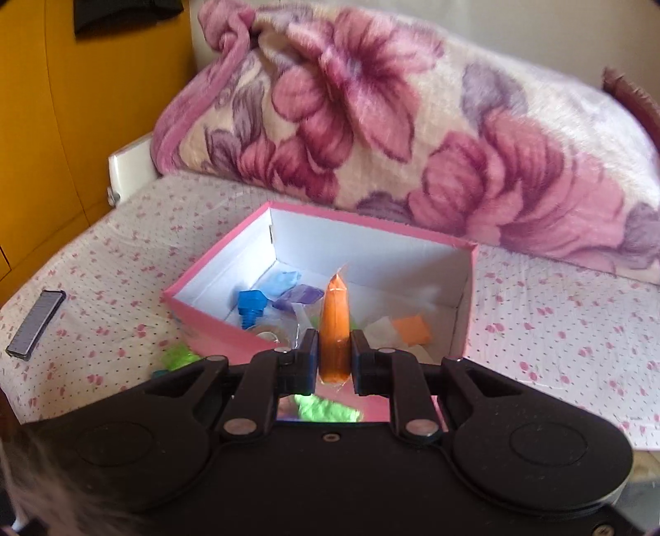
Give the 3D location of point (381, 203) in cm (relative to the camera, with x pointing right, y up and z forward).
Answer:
(9.0, 11.2, 53.7)

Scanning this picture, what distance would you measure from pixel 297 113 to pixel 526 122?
0.42 m

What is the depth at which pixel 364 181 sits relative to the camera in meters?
0.53

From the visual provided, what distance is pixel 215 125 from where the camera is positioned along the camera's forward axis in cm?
66.3

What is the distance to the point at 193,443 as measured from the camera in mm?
48

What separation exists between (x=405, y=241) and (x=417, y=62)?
358 mm

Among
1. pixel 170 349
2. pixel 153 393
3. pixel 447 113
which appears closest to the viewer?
pixel 153 393

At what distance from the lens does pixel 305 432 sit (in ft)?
0.19

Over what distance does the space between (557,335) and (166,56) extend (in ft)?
5.58

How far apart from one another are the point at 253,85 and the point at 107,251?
499 millimetres

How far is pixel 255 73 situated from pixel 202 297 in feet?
1.98

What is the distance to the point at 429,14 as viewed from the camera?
78.8cm

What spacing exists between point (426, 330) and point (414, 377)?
28.6 centimetres

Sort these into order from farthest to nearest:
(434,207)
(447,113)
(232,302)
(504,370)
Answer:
(434,207), (447,113), (232,302), (504,370)

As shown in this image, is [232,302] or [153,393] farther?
[232,302]

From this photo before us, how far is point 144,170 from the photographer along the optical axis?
83.2 centimetres

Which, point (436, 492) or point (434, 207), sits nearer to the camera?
point (436, 492)

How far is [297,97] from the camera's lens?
0.54 metres

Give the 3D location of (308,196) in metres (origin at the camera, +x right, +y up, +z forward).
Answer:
(-0.048, 0.143, 0.620)

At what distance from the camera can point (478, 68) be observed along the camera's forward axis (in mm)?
432

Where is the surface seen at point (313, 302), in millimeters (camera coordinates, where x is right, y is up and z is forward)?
(-21, -42, 366)

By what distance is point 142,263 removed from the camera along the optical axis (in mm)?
487

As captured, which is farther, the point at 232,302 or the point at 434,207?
the point at 434,207
